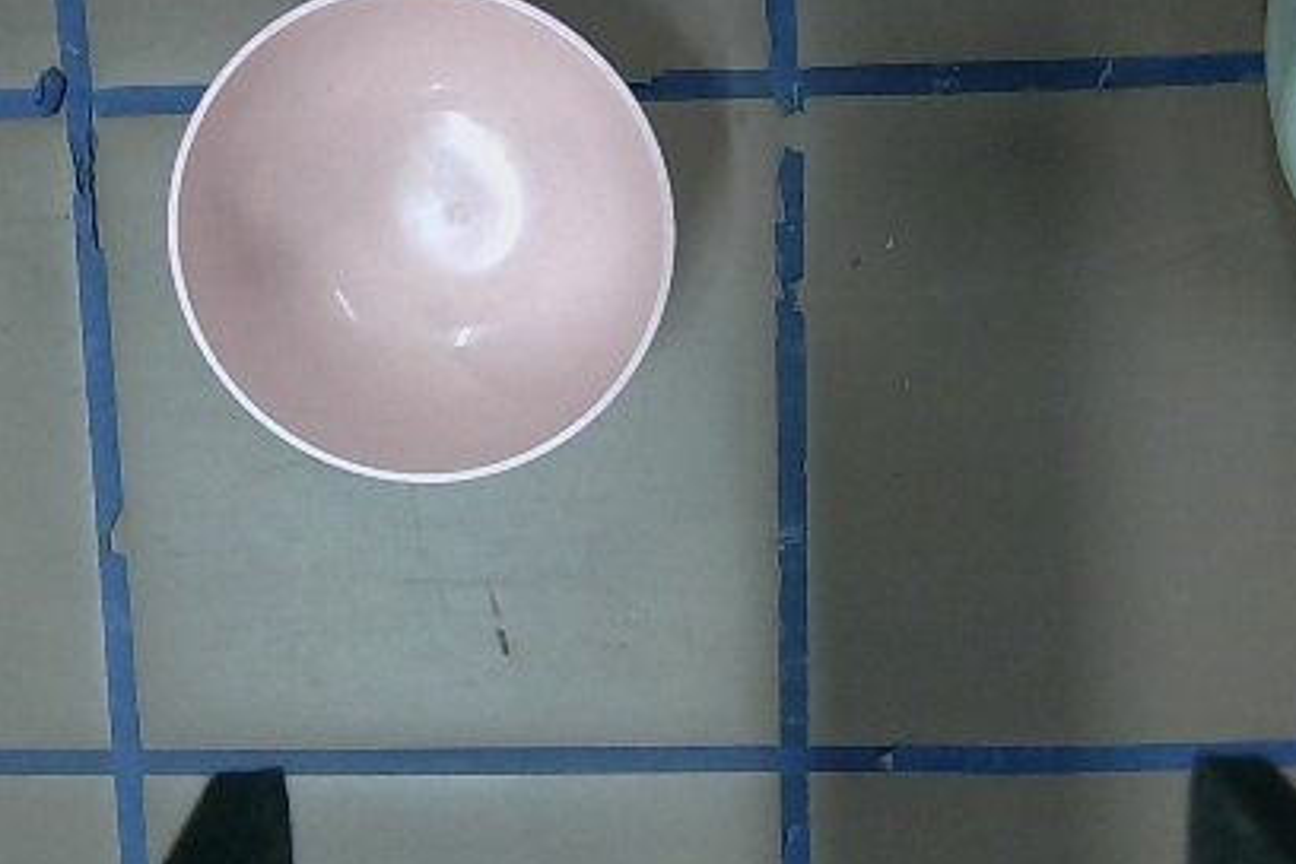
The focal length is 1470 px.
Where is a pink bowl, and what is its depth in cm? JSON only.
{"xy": [427, 230], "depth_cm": 48.9}
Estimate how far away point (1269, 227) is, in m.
0.487
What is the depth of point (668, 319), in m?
0.501
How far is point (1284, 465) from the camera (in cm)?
49.8
